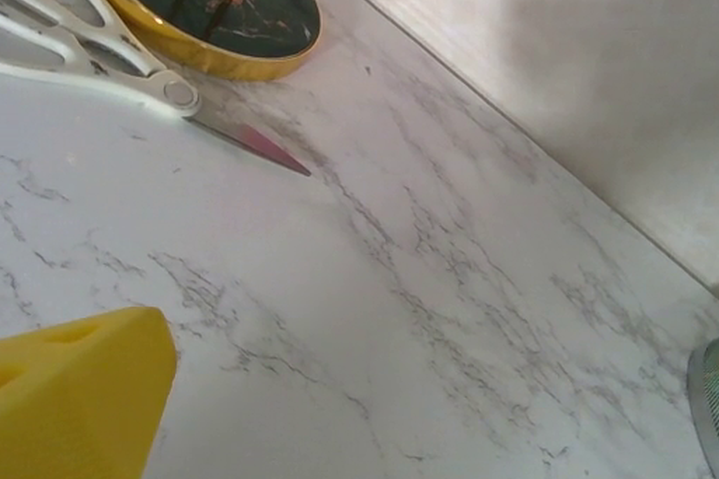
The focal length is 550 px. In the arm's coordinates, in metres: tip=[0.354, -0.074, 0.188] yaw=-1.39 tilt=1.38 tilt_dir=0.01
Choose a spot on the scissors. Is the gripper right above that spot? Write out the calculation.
Scissors: pixel (94, 46)
Spot straight below the gripper: below the picture
Offset right in the picture ≈ -0.100 m
Offset up in the picture ≈ 0.198 m
Picture right, in the arm's axes = (cos(yaw), sin(yaw)) = (cos(-1.39), sin(-1.39)) = (0.180, -0.984)
Picture up, in the arm's axes = (-sin(yaw), cos(yaw)) = (0.984, 0.180)
Move = offset right * picture right + offset up * picture up = -0.100 * (0.180, -0.984) + 0.198 * (0.984, 0.180) = (0.177, 0.134) m
New position = tip + move = (0.354, -0.074) + (0.177, 0.134) = (0.531, 0.060) m
Length of the move = sqrt(0.177^2 + 0.134^2) = 0.222 m
Lined up (within 0.02 m)? 0.222 >= 0.02, so no
